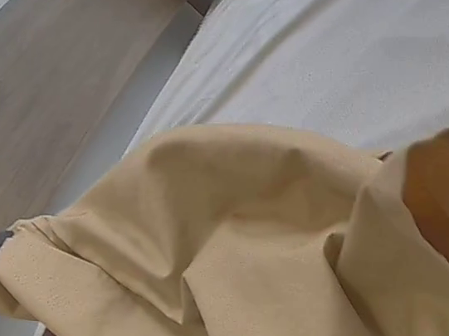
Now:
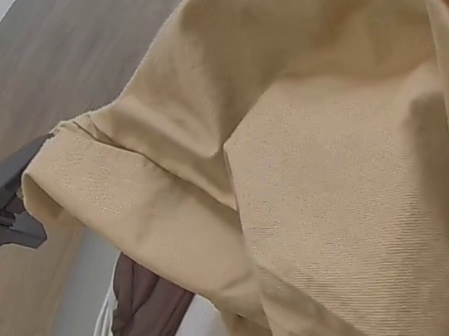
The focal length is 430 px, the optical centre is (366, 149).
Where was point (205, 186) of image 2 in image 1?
[154, 300]
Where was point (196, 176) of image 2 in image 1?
[147, 291]
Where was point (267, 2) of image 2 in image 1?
[228, 167]
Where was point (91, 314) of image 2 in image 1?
out of view
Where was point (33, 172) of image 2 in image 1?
out of view
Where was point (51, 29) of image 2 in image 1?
out of view
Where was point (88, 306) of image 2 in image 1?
out of view
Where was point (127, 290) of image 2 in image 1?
out of view
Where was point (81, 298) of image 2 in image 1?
out of view
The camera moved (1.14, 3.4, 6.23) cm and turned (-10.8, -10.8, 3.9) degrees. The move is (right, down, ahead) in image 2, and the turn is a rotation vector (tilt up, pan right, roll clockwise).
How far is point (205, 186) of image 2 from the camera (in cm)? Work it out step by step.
In image 1: (154, 300)
Lens distortion: too large to triangulate
Estimated depth: about 21.7 cm
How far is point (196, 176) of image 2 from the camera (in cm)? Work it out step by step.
In image 1: (147, 291)
Lens distortion: too large to triangulate
Estimated depth: about 21.9 cm
